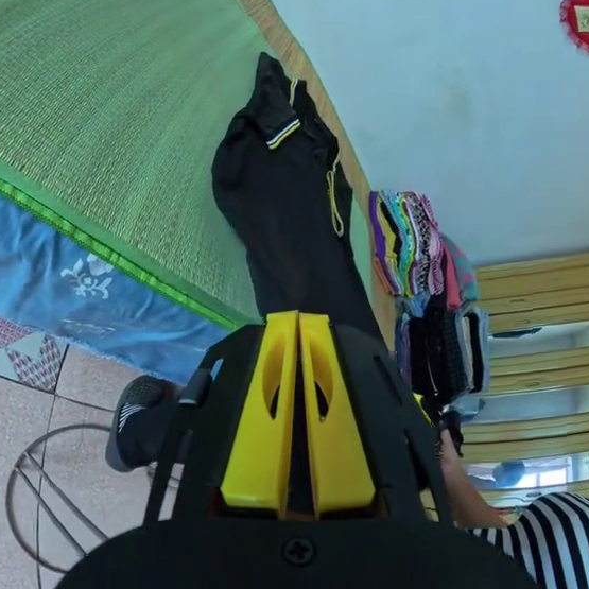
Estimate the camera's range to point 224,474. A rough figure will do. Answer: About 61 mm
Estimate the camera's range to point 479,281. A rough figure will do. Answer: About 1695 mm
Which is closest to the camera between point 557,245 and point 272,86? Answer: Point 272,86
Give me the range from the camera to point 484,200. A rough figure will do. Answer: About 1281 mm
